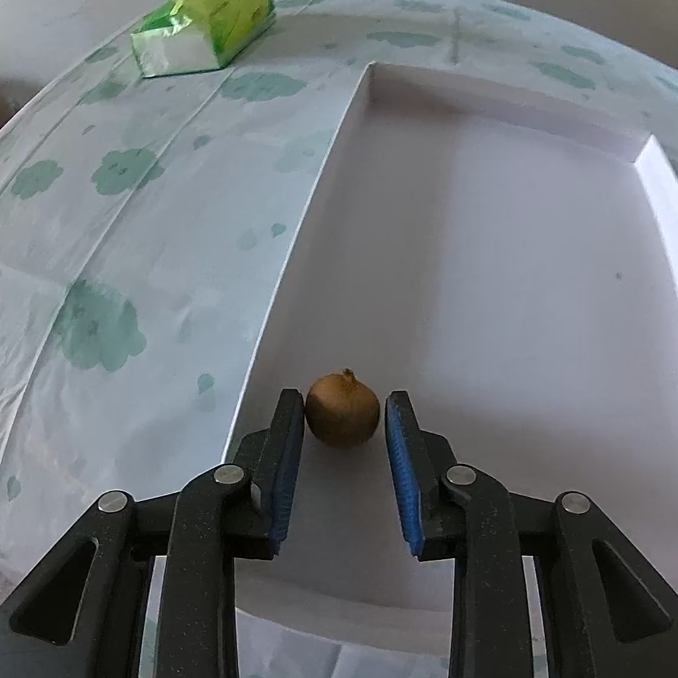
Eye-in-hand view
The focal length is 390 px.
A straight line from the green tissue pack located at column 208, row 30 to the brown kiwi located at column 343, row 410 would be 0.315 meters long.
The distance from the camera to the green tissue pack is 0.252 meters.
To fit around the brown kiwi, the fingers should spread 0.024 meters.
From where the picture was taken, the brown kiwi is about 0.109 meters away.
